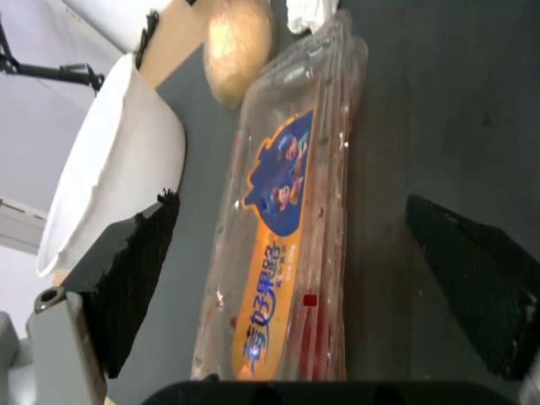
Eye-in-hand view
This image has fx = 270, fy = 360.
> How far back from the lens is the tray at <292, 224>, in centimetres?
15.6 centimetres
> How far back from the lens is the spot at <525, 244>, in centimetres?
11.8 centimetres
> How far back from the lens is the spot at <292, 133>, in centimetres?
18.0 centimetres
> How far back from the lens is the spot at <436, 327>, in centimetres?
13.1 centimetres
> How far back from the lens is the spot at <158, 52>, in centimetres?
62.6 centimetres
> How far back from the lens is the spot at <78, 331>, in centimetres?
6.5 centimetres
